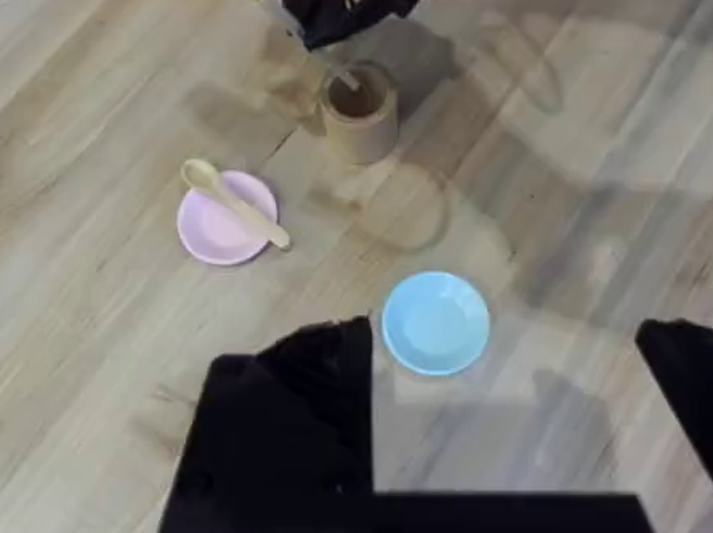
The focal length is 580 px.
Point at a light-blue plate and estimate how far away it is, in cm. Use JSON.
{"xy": [436, 320], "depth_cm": 43.7}
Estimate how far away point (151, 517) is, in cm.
41.1
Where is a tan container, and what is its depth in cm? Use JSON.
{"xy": [361, 111], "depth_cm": 47.2}
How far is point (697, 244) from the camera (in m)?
0.449
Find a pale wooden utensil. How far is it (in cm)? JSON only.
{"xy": [237, 200], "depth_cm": 45.9}
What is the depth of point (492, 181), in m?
0.471
